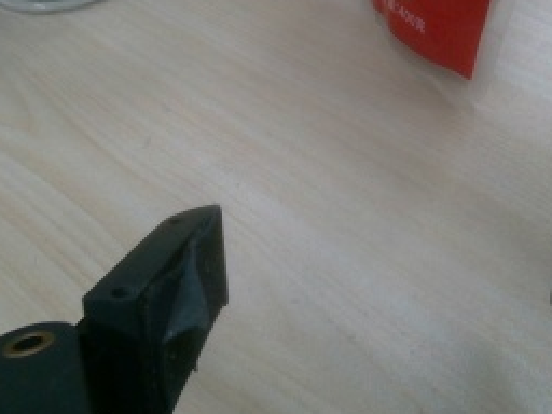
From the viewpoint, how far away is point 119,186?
0.548ft

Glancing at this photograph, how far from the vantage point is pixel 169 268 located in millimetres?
68

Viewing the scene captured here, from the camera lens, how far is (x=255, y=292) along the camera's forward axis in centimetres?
13.7

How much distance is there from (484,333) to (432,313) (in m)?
0.014

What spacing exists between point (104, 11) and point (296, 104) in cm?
10.8

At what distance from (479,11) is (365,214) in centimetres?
7.4

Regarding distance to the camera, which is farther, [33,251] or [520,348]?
[33,251]

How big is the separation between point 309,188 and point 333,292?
0.037 metres

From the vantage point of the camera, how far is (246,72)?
7.46 inches

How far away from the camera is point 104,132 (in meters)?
0.182

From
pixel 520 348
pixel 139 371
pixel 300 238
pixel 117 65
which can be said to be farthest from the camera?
pixel 117 65

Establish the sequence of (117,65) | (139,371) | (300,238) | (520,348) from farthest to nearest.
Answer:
(117,65), (300,238), (520,348), (139,371)

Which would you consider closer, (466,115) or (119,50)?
(466,115)

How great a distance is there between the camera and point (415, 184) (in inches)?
5.84

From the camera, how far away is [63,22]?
0.731 ft

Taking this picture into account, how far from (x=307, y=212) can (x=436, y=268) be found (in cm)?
4.4

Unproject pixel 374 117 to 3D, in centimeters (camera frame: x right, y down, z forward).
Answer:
(3.6, -3.3, 16.7)

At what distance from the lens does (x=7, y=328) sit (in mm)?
144

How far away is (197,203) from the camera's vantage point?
15.8 cm

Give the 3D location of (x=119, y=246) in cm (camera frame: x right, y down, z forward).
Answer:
(-4.7, 1.2, 15.3)

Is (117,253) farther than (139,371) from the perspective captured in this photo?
Yes

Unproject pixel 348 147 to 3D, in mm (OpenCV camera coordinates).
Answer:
(25, -21, 161)

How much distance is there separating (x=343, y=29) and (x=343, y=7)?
1.5cm
